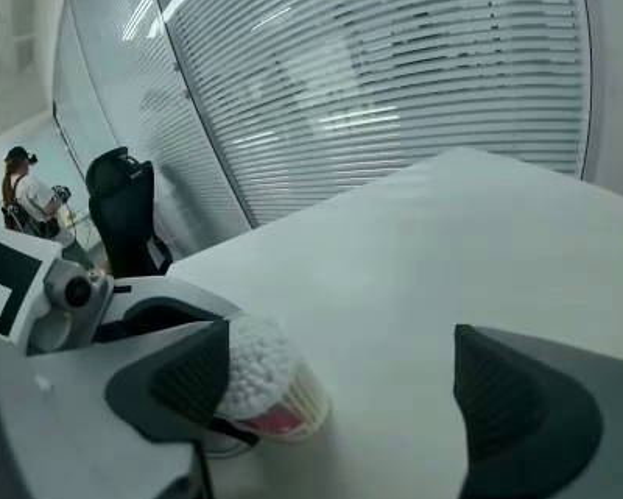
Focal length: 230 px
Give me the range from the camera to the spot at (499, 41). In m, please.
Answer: 0.257 meters.
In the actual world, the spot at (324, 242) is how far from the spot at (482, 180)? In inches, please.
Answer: 10.0 inches.
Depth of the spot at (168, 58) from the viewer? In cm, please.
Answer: 64.0 centimeters.
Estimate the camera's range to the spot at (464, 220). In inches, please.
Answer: 9.3 inches.
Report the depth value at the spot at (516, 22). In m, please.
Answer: 0.214 meters.
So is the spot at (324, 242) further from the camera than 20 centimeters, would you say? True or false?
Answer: True.
